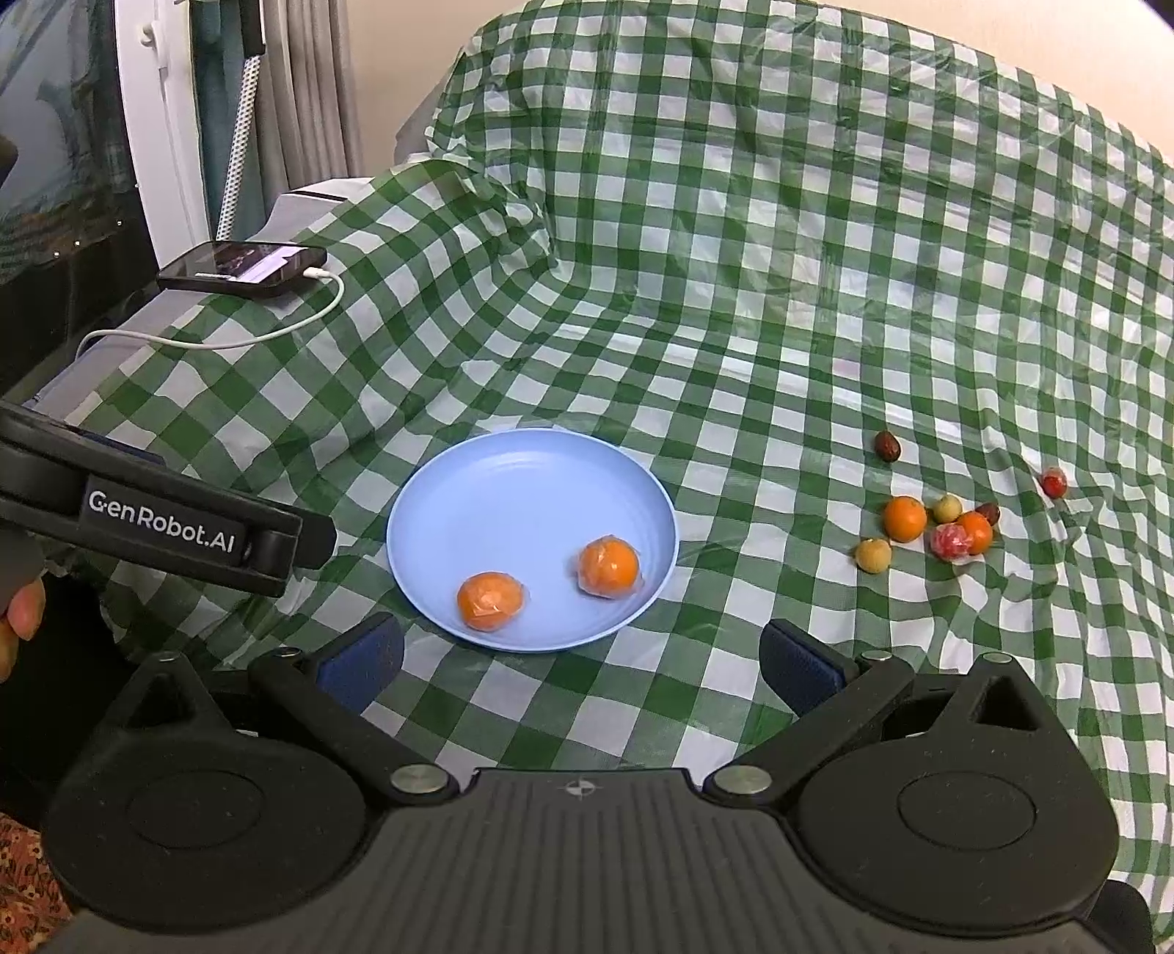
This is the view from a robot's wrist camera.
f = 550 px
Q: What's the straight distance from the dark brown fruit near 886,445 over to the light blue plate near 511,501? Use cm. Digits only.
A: 34.7
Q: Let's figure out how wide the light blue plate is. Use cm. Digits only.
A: 20.0
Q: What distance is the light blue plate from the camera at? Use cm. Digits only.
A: 41.6
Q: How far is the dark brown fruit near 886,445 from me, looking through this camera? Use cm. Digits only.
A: 46.0
